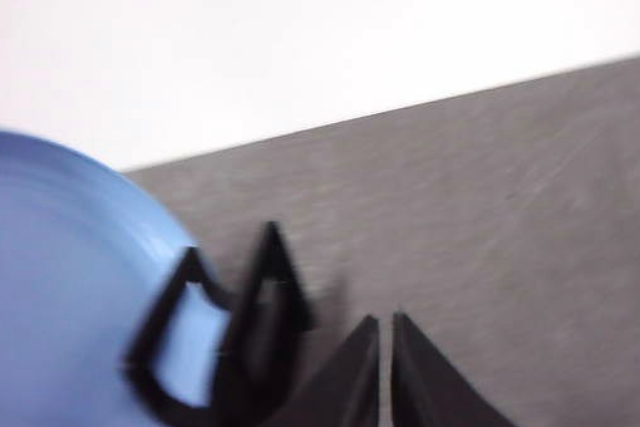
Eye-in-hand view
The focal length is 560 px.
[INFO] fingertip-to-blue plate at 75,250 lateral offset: left: 18.1 centimeters
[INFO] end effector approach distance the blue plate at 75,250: 19.7 centimeters
